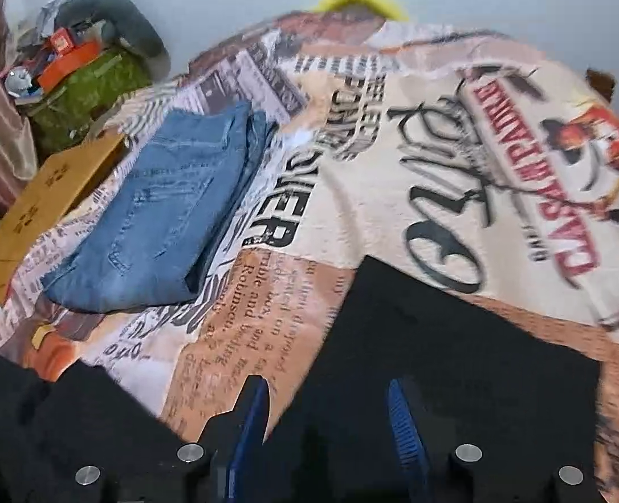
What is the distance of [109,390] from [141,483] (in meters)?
0.156

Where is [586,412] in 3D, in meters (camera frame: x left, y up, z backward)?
(-0.166, -0.090, -0.145)

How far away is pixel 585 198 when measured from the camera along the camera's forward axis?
9.36 inches

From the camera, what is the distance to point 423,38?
455 millimetres

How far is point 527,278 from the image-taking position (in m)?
0.203

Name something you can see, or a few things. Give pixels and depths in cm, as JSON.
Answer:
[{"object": "bed", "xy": [536, 163], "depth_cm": 28.0}]

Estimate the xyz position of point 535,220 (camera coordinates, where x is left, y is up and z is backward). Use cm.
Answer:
(-18.0, 3.1, -24.1)

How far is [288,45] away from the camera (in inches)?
19.56

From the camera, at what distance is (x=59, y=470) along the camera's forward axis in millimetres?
140

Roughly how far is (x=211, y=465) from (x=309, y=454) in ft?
0.331

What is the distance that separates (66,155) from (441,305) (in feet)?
3.003

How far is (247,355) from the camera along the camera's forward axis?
0.209m

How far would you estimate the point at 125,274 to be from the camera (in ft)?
1.047

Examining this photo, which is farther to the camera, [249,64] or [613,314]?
[249,64]

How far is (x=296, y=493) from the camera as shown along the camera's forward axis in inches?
5.48

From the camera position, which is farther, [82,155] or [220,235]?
[82,155]

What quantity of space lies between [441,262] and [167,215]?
281 mm

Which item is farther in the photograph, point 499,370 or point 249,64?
point 249,64
